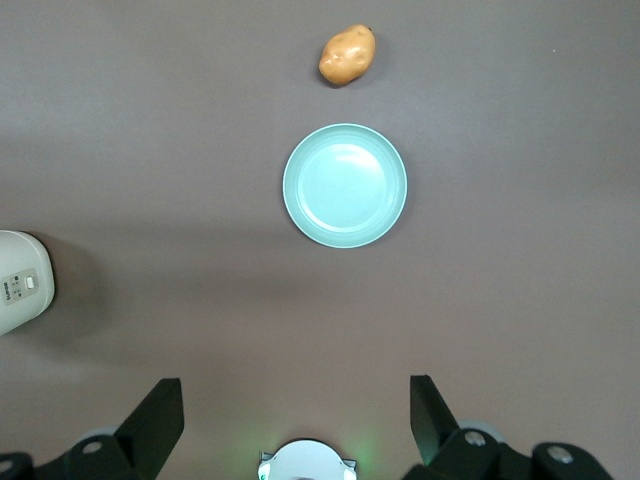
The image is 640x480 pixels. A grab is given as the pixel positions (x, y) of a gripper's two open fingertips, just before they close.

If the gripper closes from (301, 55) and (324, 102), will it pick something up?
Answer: No

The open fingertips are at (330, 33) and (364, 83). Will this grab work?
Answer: Yes

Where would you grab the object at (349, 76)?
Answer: [[333, 32], [360, 84]]

